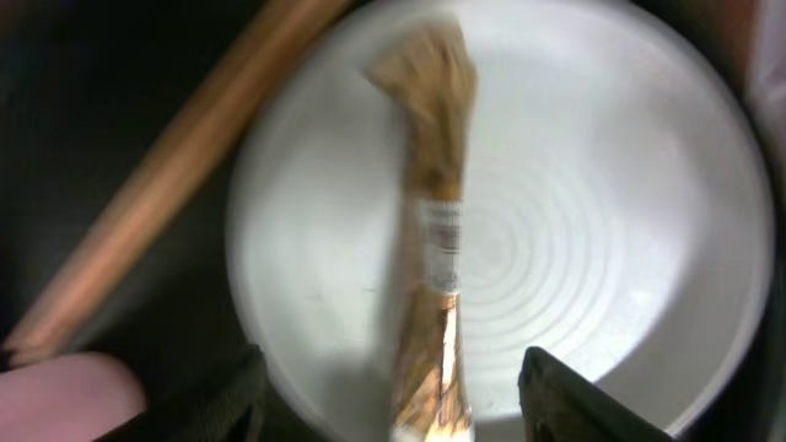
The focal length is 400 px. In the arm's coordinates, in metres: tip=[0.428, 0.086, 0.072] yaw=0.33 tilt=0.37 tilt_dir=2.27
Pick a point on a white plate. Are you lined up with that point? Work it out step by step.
White plate: pixel (618, 233)
Going straight down, the gripper lands at: (413, 293)
Offset right in the image ≈ 0.077 m
Offset up in the image ≈ 0.024 m
Image right, in the arm's axes = (cos(yaw), sin(yaw)) = (cos(0.33), sin(0.33)) = (0.946, 0.324)
Image up, in the arm's axes = (-sin(yaw), cos(yaw)) = (-0.324, 0.946)
Move = offset right × image right + offset up × image up = 0.077 × (0.946, 0.324) + 0.024 × (-0.324, 0.946) = (0.065, 0.048) m
New position = tip + move = (0.428, 0.086) + (0.065, 0.048) = (0.493, 0.134) m
Distance to move = √(0.065² + 0.048²) = 0.081 m
Lined up (within 0.02 m)? 0.081 ≥ 0.02, so no
